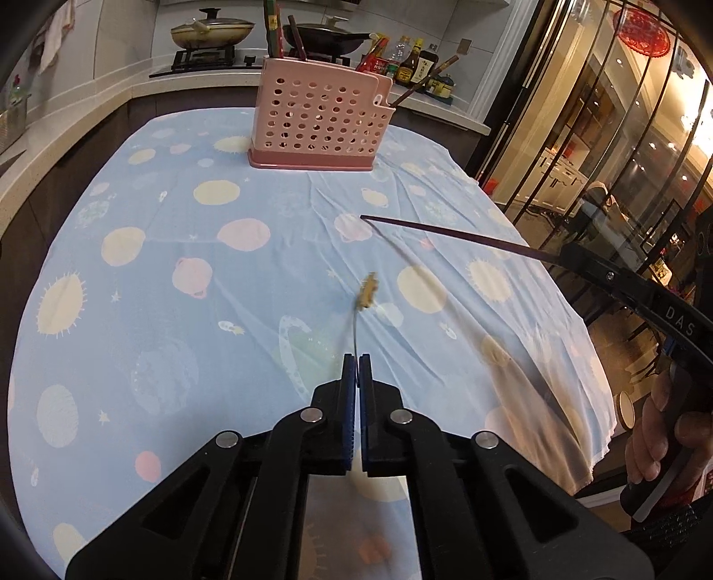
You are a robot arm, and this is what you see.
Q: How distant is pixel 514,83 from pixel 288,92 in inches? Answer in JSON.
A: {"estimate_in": 44.3}
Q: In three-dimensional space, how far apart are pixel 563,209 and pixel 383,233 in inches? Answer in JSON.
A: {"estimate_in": 166.7}
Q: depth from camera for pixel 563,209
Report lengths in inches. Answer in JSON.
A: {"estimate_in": 120.6}
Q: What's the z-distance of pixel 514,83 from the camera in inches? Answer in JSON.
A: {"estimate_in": 30.3}
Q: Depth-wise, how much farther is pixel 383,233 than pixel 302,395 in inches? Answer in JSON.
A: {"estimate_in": 5.1}
